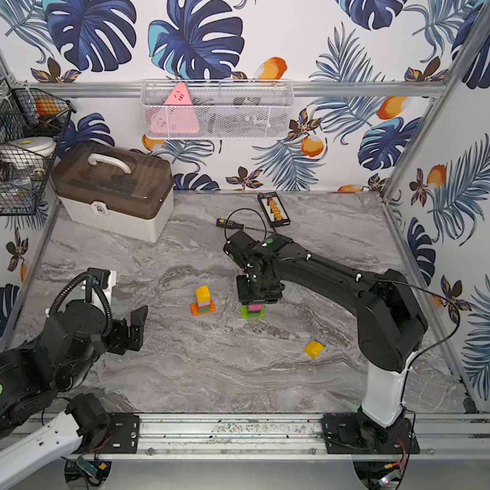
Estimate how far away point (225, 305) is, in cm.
95.9
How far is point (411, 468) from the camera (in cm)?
70.0
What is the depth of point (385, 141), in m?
1.097
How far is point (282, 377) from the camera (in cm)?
84.2
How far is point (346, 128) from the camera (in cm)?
105.9
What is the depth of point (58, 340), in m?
0.434
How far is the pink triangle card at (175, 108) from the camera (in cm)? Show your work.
Edge pixels: (175, 84), (175, 133)
Actual span ~ 12.6 cm
Span in pixels = 133 - 84 = 49 px
Focal length ~ 340 px
Depth = focal length * actual span / span in pixels = 340 * 12.6 / 49 = 87.4 cm
